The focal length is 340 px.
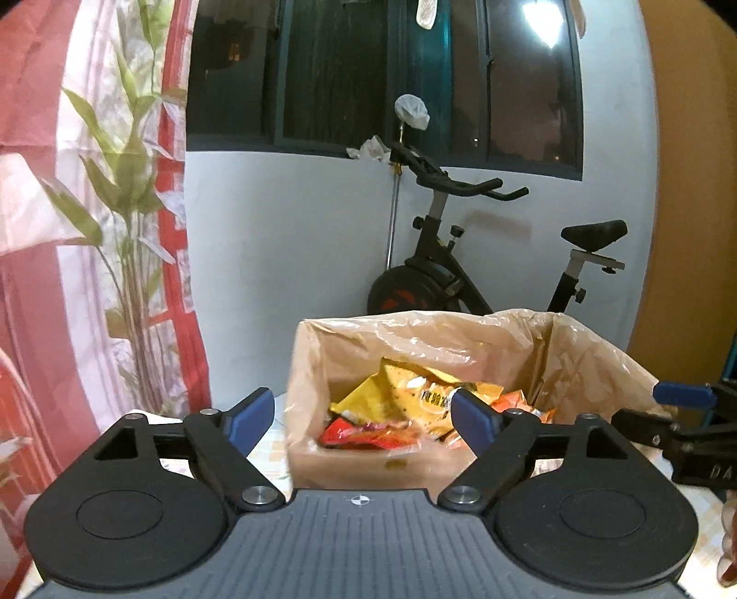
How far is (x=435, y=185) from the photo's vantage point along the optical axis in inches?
42.44

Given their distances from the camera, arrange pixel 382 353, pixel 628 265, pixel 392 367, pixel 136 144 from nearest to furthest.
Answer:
1. pixel 392 367
2. pixel 382 353
3. pixel 136 144
4. pixel 628 265

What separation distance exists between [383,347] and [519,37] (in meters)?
1.71

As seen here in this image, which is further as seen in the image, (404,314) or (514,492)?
(404,314)

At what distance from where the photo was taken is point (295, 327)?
1376mm

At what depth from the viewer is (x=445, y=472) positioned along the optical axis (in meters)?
0.15

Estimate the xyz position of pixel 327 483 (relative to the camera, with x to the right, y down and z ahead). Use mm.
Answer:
(-16, 83, 151)

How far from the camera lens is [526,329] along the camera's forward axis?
35.3cm

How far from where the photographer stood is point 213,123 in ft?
3.45

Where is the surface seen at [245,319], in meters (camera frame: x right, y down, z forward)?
(-0.416, 0.026, 1.183)

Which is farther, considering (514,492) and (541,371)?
(541,371)

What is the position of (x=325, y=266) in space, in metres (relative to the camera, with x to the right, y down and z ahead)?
(-0.149, -0.191, 1.433)

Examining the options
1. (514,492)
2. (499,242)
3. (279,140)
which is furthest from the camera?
(499,242)

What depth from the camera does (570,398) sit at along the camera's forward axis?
12.08 inches

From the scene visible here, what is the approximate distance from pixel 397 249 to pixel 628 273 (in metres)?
1.10

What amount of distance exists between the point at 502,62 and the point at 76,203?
5.742 feet

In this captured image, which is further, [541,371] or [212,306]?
[212,306]

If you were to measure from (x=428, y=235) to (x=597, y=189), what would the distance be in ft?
2.38

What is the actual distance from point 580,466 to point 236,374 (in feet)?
4.15

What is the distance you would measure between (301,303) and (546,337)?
1119mm

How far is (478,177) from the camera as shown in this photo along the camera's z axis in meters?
1.39

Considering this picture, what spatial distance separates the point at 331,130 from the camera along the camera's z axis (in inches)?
56.88

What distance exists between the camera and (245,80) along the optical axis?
1.09 meters
